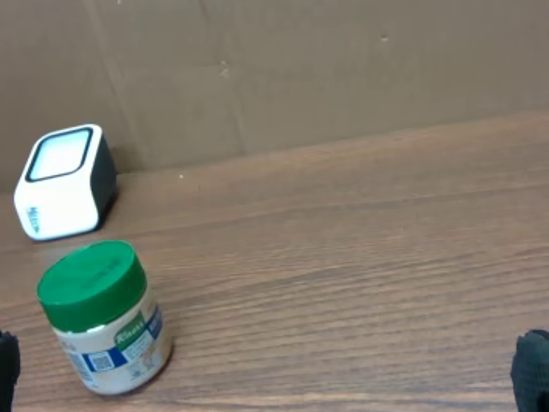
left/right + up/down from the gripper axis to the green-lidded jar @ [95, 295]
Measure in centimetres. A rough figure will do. Left 11 cm, down 12 cm
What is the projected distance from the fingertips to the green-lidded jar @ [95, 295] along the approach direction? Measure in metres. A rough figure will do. Approximately 0.17 m
